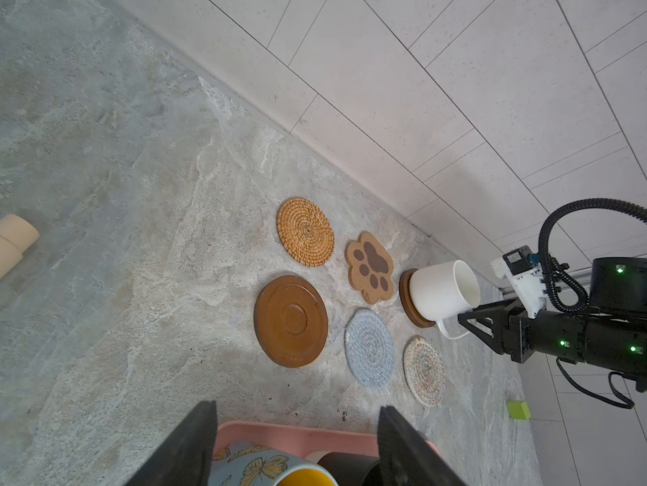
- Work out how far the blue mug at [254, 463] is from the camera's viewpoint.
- Maybe 19.4 cm.
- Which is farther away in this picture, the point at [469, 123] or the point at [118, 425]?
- The point at [469, 123], by depth.
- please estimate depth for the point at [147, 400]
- That's 22.9 cm.
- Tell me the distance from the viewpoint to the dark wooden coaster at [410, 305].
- About 52.6 cm from the camera.
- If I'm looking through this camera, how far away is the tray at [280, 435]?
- The camera is 28.5 cm from the tray at [280, 435].
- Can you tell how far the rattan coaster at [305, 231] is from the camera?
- 42.1 cm.
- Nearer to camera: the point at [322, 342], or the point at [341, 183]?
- It looks like the point at [322, 342] is nearer.
